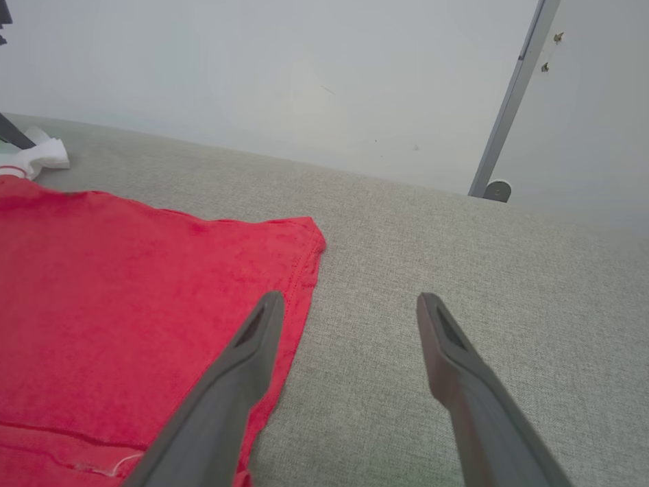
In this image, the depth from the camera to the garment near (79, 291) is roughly 222 mm.
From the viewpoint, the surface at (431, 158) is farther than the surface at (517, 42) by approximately 121 mm.
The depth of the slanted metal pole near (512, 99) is 451 mm.
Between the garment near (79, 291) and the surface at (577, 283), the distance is 352 mm.
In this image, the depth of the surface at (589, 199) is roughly 557 mm.
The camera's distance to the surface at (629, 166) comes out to 505 mm.
